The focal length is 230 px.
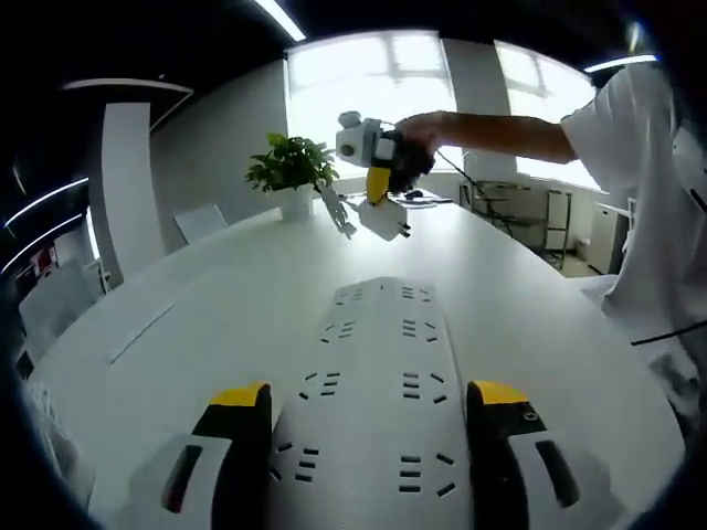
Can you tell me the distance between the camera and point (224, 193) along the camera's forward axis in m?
2.192

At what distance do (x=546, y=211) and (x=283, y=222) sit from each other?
7.730 feet

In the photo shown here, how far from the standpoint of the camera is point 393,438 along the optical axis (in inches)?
3.02

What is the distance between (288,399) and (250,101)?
2.872 meters

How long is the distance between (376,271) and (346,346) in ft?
0.579

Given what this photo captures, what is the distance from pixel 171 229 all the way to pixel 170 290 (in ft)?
8.915

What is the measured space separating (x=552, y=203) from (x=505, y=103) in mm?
1097

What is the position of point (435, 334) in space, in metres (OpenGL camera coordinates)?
(0.046, -0.037, -0.146)

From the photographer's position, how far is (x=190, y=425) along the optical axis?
0.337 ft

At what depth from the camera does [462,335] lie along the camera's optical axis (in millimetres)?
171

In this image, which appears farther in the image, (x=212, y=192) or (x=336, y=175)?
(x=212, y=192)

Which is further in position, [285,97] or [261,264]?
[285,97]

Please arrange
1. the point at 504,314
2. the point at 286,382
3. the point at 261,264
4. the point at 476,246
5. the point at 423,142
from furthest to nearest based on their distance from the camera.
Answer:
the point at 261,264, the point at 476,246, the point at 423,142, the point at 504,314, the point at 286,382

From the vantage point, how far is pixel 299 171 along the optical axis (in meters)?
0.750

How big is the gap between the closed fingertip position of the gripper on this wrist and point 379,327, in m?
0.034

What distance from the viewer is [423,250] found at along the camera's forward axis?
0.360 metres

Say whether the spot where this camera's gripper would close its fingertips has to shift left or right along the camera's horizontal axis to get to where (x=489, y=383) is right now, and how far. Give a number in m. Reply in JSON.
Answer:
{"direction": "right", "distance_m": 0.062}

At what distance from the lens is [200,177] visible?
2105 mm

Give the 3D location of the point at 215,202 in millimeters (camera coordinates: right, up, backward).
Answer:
(-1753, 890, -2231)

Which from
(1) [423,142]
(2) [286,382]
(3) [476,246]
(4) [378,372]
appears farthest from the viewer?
(3) [476,246]

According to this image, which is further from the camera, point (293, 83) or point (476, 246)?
point (293, 83)

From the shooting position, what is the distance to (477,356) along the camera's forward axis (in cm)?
14.7

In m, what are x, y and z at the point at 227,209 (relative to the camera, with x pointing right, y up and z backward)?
(-1.590, 0.795, -2.263)

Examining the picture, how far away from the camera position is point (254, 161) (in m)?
2.060

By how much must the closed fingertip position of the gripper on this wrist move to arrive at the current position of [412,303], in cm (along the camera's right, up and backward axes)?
(3.9, 3.1, -5.1)

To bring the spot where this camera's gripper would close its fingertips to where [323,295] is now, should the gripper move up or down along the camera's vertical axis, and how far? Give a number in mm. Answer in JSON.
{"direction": "up", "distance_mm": 31}

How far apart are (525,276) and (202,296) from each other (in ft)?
1.488
